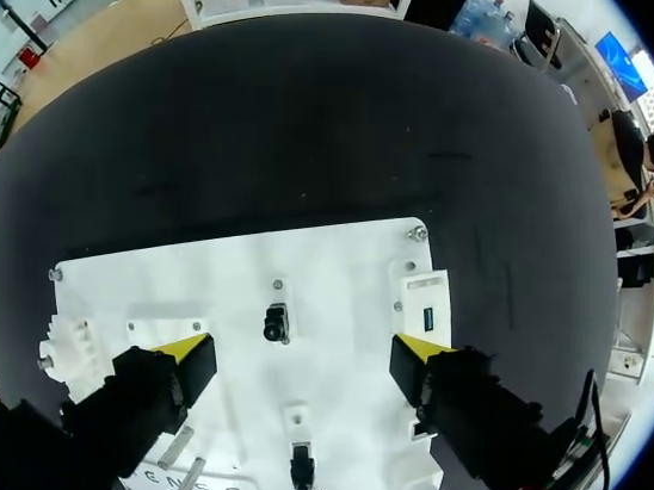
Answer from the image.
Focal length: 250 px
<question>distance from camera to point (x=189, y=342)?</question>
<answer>Roughly 8.3 centimeters.</answer>
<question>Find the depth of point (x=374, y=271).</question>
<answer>14.2 centimeters, roughly.</answer>
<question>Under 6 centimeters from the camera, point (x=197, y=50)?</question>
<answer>No</answer>
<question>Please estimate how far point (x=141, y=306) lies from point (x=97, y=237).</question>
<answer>roughly 6.9 centimeters</answer>
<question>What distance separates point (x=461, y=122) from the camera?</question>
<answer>Approximately 16.7 centimeters.</answer>
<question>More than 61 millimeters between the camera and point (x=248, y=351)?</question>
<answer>Yes</answer>
